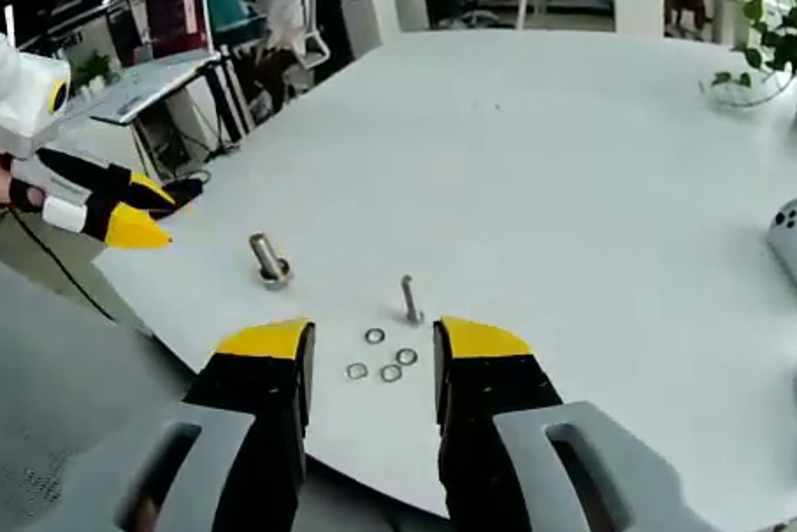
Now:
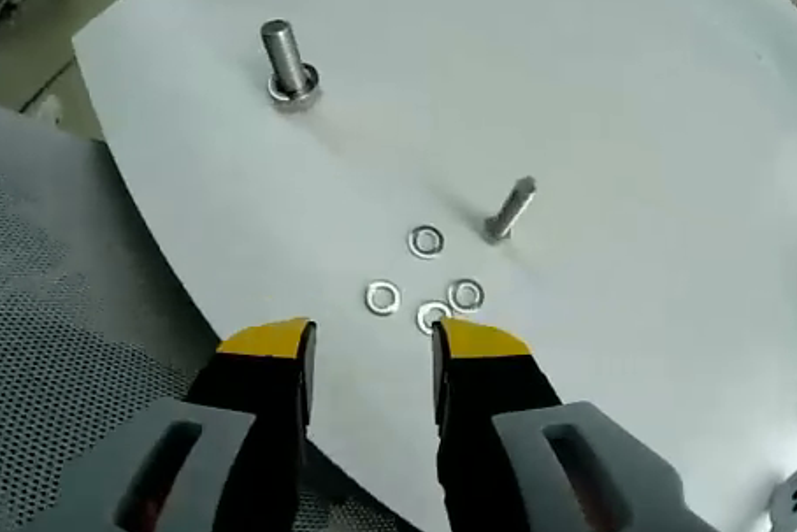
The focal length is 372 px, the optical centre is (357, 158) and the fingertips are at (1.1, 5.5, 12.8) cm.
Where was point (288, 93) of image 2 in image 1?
[273, 278]
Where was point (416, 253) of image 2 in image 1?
[370, 344]
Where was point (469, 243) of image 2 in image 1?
[401, 330]
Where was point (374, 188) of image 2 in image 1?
[338, 318]
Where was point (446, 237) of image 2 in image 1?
[386, 331]
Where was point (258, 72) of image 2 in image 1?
[250, 270]
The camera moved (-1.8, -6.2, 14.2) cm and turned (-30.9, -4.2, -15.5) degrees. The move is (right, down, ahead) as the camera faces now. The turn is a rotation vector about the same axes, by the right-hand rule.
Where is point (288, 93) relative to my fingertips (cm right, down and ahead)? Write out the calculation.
Same point in image 1: (273, 278)
Lens distortion: too large to triangulate
Depth by eye ≈ 24.3 cm
Right of the camera = (x − centre x) × depth / focal length = (288 − 357) × 24.3 / 372 = -4.5 cm
Down from the camera = (y − centre y) × depth / focal length = (93 − 158) × 24.3 / 372 = -4.2 cm
Offset = (right, down, depth) − fingertips = (-4.5, -4.2, 24.3) − (1.1, 5.5, 12.8) = (-5.6, -9.7, 11.5) cm
Between the fingers? no
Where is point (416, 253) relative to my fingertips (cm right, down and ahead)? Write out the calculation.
Same point in image 1: (370, 344)
Lens distortion: too large to triangulate
Depth by eye ≈ 19.7 cm
Right of the camera ≈ 3.2 cm
Down from the camera ≈ 5.2 cm
Offset = (right, down, depth) − fingertips = (3.2, 5.2, 19.7) − (1.1, 5.5, 12.8) = (2.1, -0.3, 6.9) cm
Between the fingers? no
